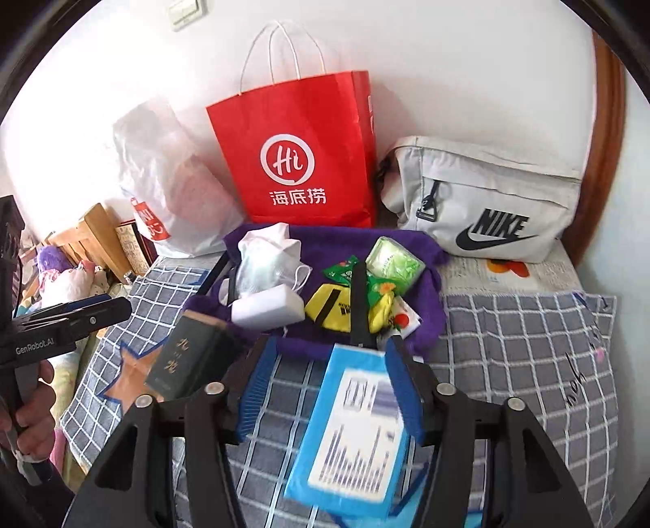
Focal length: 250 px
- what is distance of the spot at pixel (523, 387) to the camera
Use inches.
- The camera is 8.3 inches from the spot at pixel (523, 387).
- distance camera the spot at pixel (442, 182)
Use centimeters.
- I'd estimate 30.9 centimeters.
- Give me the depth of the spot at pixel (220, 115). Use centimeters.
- It's roughly 29.2 centimeters from the lens.
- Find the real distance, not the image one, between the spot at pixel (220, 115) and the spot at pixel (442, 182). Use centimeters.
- approx 34.0 centimeters
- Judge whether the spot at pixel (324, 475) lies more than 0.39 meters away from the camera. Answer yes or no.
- No
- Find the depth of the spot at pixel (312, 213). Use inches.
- It's roughly 15.7 inches from the lens.
